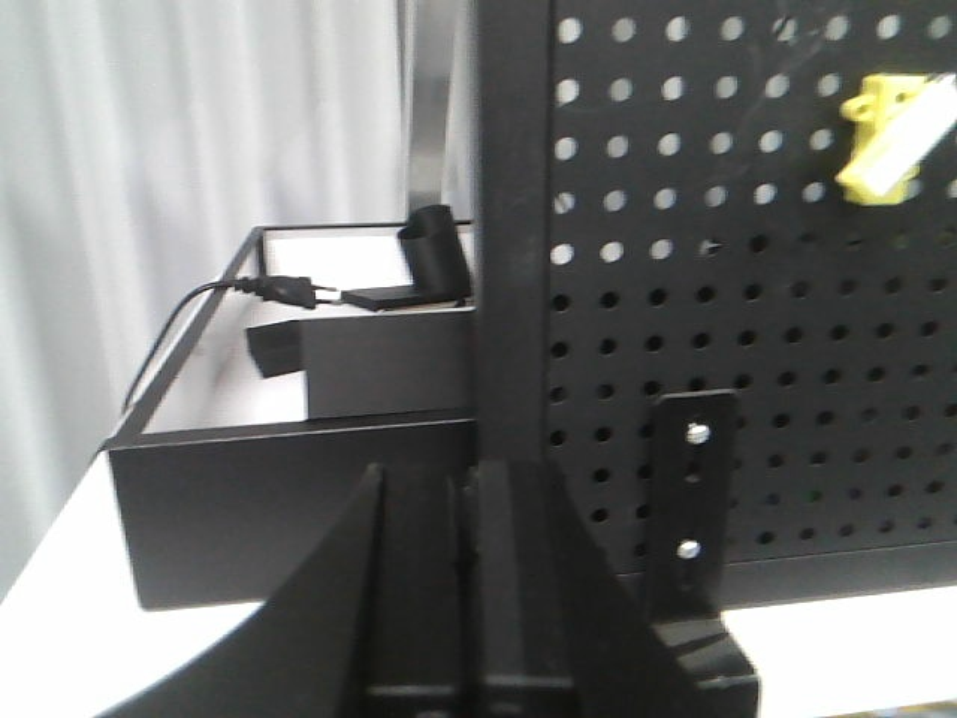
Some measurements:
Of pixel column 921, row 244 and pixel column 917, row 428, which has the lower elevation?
Pixel column 917, row 428 is lower.
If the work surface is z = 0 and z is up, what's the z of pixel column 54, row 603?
It's 0.0 centimetres up.
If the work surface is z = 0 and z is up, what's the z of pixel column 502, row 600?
Its height is 16.0 centimetres.
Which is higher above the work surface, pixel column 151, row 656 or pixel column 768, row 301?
Pixel column 768, row 301 is higher.
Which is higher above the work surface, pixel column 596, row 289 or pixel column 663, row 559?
It's pixel column 596, row 289.
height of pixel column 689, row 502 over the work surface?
It's 5.5 centimetres up.
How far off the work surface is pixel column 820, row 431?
It's 7.7 centimetres up.
